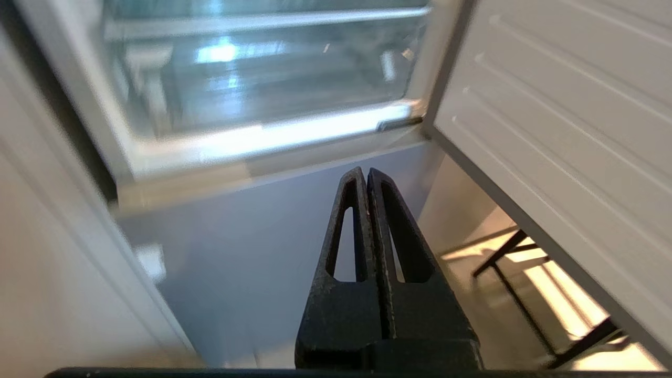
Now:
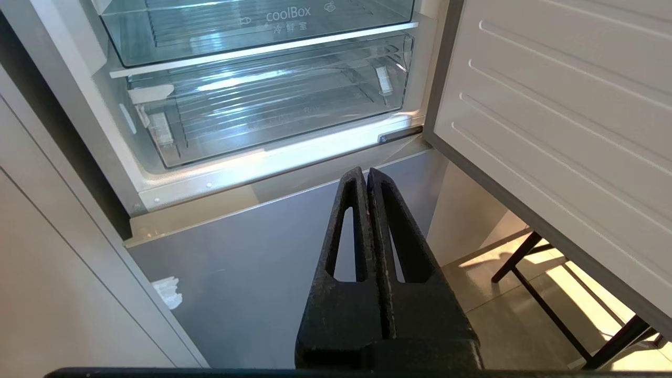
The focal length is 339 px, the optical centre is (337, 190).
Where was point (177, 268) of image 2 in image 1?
[163, 239]
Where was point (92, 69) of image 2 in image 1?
[87, 22]
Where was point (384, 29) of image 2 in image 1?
[395, 12]
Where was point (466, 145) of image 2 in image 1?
[465, 141]
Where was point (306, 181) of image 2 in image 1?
[301, 163]
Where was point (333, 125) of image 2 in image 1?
[332, 108]
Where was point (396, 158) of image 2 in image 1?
[393, 148]
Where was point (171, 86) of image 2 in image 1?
[168, 50]
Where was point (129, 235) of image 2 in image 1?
[115, 204]
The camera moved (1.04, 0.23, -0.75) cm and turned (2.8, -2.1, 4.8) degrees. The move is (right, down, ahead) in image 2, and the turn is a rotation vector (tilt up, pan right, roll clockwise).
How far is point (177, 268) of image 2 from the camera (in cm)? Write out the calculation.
Same point in image 1: (163, 239)
Lens distortion: small
With the camera's turn undone = (163, 239) rotated by (-2.8, 2.1, -4.8) degrees = (182, 269)
Parallax in x = 182 − 177 = 5 px, too small to triangulate
Depth by eye ≈ 55.5 cm
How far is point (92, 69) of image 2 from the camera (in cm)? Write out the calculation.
Same point in image 1: (87, 22)
Lens distortion: small
With the camera's turn undone = (87, 22) rotated by (-2.8, 2.1, -4.8) degrees = (99, 66)
Parallax in x = 99 − 92 = 7 px, too small to triangulate
Depth by eye ≈ 39.8 cm
